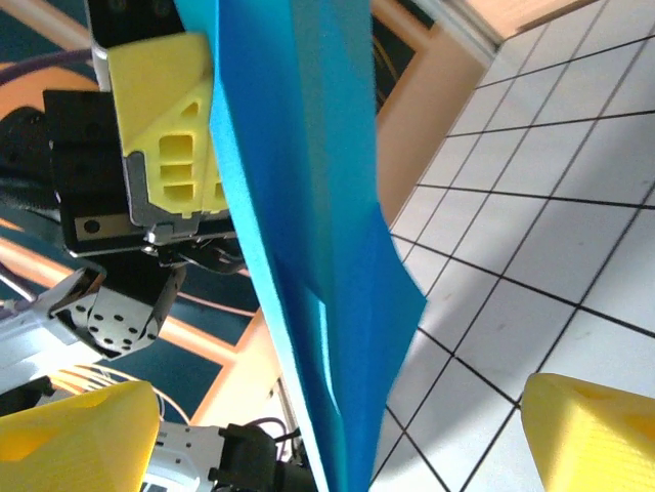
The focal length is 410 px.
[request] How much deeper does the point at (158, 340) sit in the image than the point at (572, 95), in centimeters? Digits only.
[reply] 24.9
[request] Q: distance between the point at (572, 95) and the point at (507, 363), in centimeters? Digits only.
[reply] 33.9
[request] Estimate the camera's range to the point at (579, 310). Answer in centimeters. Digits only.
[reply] 34.3
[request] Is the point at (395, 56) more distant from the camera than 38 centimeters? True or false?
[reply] true
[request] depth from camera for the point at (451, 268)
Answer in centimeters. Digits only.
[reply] 52.1
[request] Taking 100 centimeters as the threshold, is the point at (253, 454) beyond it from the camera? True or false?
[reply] false
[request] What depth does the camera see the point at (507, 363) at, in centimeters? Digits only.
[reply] 37.7
